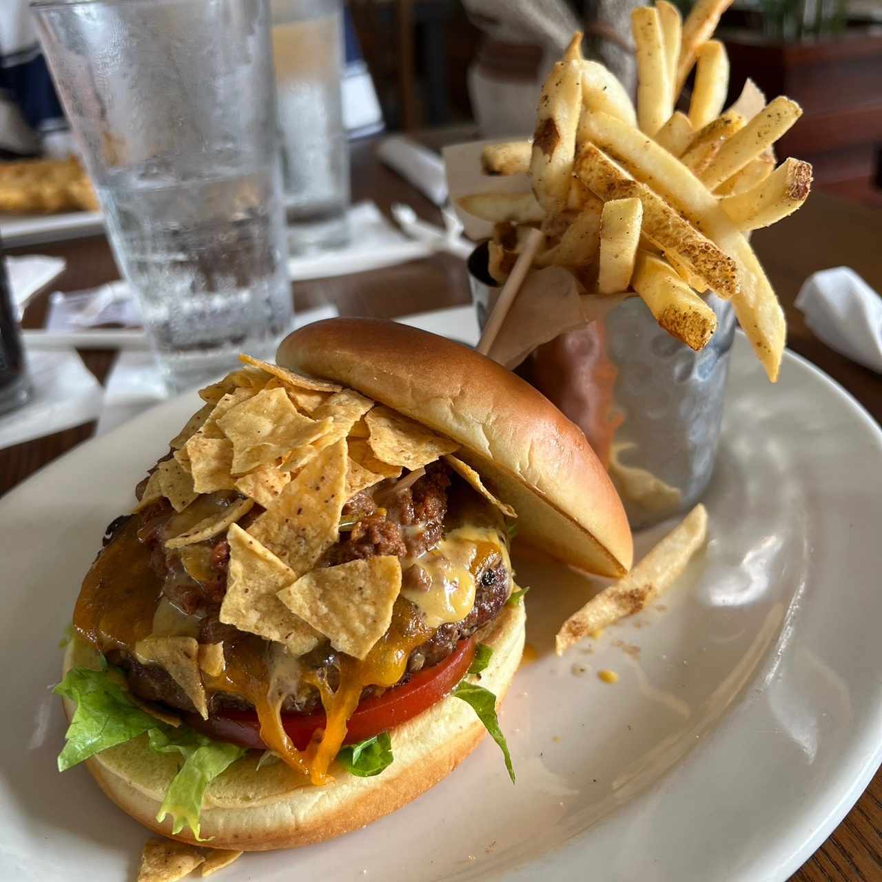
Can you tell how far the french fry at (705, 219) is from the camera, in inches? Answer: 14.0 in
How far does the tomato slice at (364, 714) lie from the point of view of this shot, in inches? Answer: 12.5 in
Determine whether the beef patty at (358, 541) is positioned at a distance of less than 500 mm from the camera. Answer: Yep
